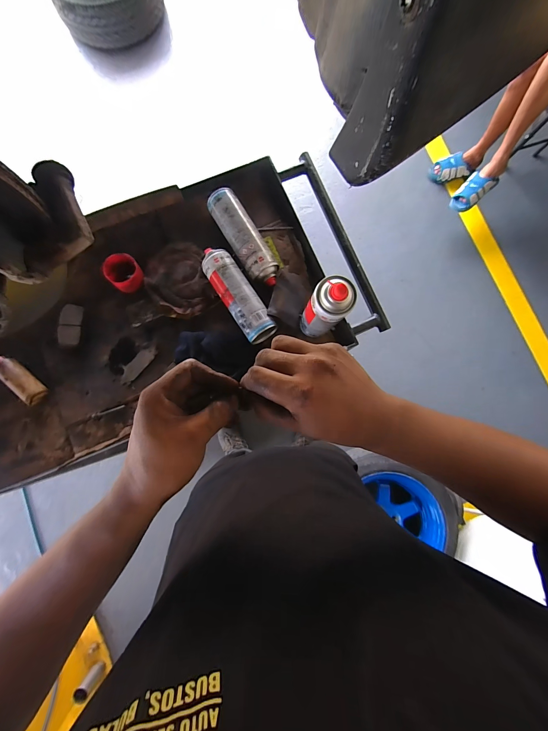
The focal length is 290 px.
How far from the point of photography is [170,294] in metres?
0.61

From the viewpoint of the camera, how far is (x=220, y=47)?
1647 millimetres

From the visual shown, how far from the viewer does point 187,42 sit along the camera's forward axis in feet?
5.34

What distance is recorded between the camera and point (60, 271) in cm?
57.5

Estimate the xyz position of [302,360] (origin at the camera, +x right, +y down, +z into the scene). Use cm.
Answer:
(2.4, -0.4, 24.3)

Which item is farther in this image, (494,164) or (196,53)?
(196,53)

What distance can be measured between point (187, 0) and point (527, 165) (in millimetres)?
2020

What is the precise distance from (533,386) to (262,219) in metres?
1.52

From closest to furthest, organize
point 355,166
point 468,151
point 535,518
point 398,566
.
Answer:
point 355,166
point 398,566
point 535,518
point 468,151

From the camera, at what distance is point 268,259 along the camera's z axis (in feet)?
1.92

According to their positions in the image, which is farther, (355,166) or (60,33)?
(60,33)

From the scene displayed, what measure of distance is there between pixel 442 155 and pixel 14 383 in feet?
6.44

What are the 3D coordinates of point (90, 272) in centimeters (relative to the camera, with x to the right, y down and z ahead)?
(-37.2, -18.7, 59.3)

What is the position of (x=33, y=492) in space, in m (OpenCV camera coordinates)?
(-1.038, 0.547, 1.264)

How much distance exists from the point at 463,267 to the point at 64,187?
1.67m

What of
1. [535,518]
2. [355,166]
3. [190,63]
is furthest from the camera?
[190,63]

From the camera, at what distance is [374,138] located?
17.3cm

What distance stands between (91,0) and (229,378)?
209.1 cm

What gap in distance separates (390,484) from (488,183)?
1.39m

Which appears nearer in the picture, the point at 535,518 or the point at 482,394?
the point at 535,518

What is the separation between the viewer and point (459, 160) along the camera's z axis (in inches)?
56.72

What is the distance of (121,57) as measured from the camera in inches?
59.20

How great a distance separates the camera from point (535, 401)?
1396 millimetres
